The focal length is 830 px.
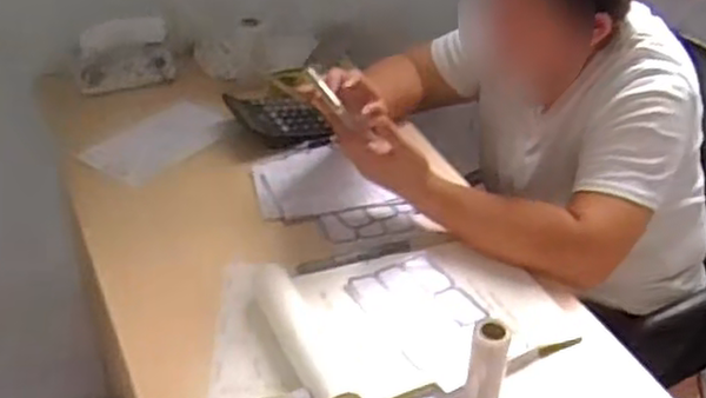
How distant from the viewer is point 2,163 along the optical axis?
1608mm

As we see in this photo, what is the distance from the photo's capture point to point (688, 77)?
1065mm

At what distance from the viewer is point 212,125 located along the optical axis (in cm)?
120.8

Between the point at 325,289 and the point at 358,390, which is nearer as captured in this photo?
the point at 358,390

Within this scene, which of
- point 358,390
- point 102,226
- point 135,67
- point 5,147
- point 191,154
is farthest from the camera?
point 5,147

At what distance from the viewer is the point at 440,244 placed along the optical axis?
40.72 inches

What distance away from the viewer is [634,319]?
122.5 cm

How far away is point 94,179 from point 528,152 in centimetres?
58.6

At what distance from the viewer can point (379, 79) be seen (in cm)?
128.4

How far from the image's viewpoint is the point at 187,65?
1.325 meters

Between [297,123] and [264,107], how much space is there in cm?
6.1

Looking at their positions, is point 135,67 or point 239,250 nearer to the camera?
point 239,250

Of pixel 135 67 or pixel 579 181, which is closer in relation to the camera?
pixel 579 181

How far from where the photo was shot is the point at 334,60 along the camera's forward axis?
4.697ft

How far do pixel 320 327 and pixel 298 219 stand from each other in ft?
0.785

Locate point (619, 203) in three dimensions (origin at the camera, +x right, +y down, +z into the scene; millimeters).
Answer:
(332, 5, 1008)

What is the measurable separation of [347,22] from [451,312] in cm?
72.5

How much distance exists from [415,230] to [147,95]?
1.709 feet

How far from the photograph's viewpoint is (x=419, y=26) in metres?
1.521

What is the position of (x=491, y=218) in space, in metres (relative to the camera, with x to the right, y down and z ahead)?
(0.167, 0.023, 0.993)

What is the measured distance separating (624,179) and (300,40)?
67.6cm

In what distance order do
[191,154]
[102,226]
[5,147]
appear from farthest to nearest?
1. [5,147]
2. [191,154]
3. [102,226]

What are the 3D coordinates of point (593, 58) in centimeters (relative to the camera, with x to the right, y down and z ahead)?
(32.8, -19.2, 110.8)
